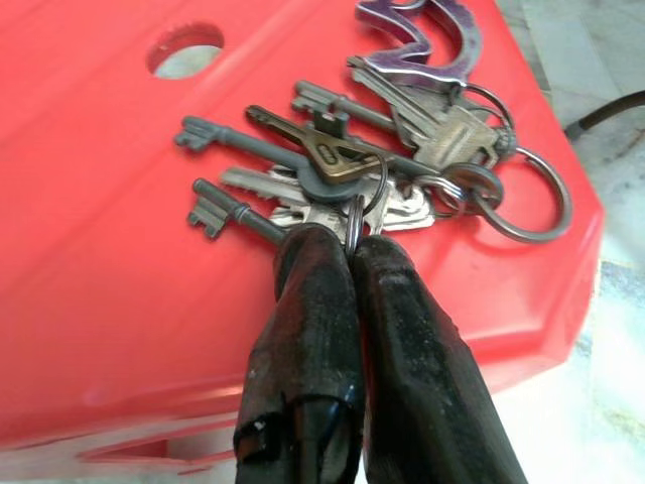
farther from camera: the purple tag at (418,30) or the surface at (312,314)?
the purple tag at (418,30)
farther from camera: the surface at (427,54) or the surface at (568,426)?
the surface at (568,426)
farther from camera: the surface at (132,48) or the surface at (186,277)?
the surface at (132,48)
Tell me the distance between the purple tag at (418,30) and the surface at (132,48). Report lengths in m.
0.105 m
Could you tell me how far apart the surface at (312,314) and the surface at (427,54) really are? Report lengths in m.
0.118 m
